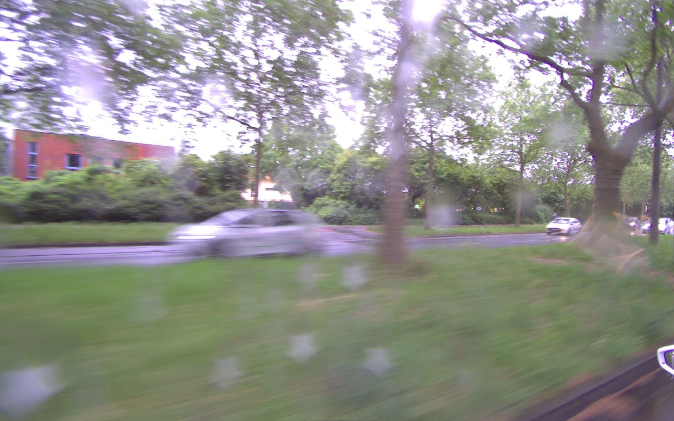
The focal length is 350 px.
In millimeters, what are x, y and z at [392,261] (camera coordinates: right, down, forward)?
(815, 725, 5364)

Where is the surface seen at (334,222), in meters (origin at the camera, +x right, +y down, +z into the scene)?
(-0.18, 0.31, 11.09)

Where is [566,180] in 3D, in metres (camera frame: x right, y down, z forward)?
(29.01, -3.99, 44.18)

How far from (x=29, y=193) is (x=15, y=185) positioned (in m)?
3.23

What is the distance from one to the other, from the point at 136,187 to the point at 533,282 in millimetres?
22704

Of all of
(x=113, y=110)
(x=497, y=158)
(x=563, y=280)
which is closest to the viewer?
(x=563, y=280)

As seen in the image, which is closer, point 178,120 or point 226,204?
point 178,120

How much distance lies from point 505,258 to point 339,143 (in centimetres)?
3073

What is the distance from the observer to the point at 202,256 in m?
6.03

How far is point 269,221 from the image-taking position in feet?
32.5

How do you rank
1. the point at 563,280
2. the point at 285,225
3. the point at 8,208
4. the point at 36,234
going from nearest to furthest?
the point at 563,280 < the point at 285,225 < the point at 36,234 < the point at 8,208

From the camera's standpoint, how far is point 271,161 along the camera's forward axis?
38854mm

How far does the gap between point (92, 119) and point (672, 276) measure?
2083 centimetres

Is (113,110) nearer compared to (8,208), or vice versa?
(113,110)

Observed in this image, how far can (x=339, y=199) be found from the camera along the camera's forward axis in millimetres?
30033

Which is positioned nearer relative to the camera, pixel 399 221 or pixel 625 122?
pixel 399 221

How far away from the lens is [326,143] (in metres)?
35.9

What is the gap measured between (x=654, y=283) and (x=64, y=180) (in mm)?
26396

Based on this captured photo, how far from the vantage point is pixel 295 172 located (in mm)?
38255

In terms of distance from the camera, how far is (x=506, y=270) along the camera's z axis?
5.71 metres

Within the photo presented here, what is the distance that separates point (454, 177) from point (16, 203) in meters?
31.9

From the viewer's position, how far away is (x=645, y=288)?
533 cm

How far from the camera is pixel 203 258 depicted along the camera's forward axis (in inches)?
223
